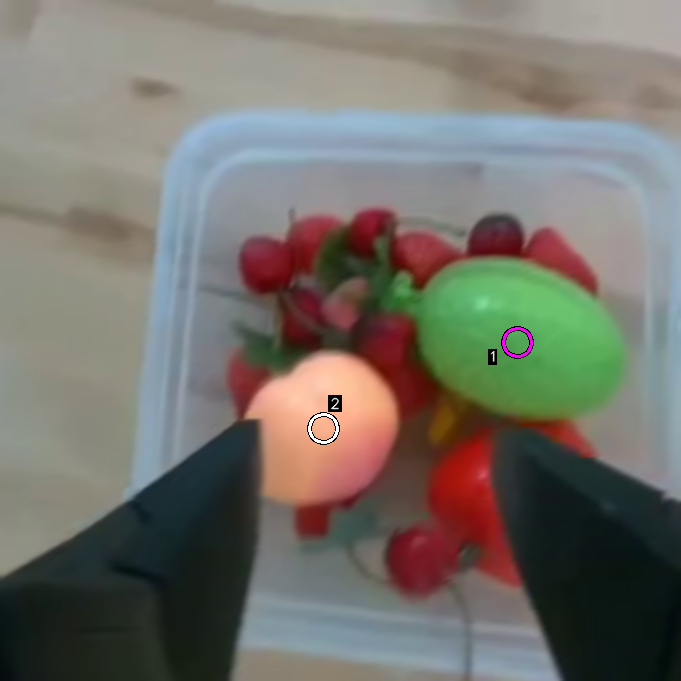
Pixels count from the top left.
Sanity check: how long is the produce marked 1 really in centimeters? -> 7.3
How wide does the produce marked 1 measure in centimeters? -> 5.1
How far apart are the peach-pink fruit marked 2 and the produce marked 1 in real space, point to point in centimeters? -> 6.8
